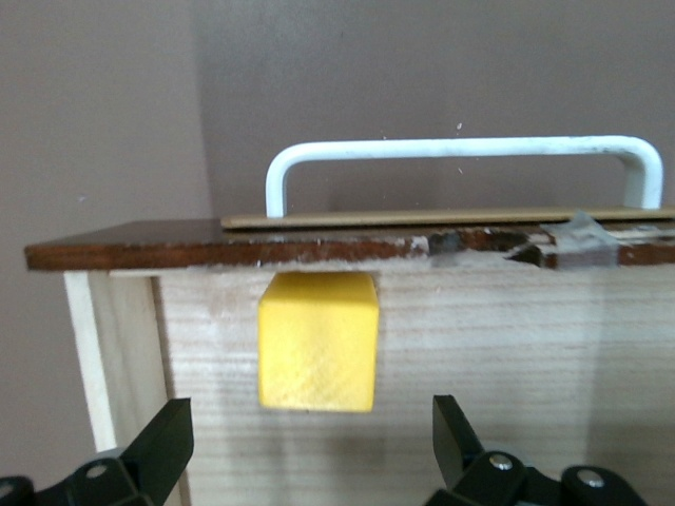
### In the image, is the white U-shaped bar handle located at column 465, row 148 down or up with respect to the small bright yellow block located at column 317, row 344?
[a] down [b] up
[b]

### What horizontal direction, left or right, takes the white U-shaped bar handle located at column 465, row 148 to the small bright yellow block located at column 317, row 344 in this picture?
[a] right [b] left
[b]

